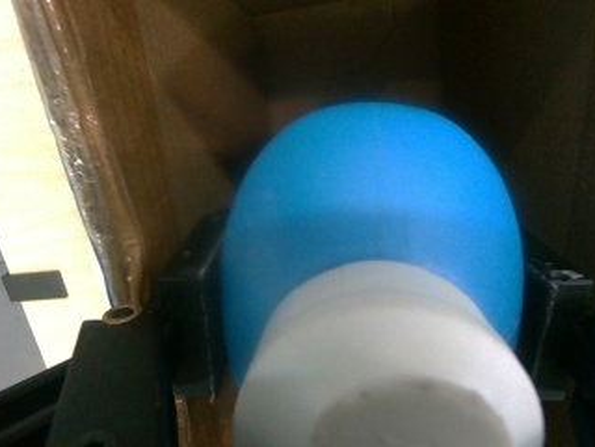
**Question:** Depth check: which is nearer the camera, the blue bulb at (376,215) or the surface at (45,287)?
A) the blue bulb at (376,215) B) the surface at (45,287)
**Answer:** A)

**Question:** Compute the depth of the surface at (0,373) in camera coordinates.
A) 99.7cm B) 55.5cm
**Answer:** A)

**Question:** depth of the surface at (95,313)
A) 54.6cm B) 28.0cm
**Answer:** B)

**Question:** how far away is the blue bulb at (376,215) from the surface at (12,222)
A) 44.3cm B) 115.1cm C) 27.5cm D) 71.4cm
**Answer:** C)

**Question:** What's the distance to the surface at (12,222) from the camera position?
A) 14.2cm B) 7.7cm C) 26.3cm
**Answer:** C)

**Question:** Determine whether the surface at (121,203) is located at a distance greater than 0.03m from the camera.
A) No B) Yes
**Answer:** B)

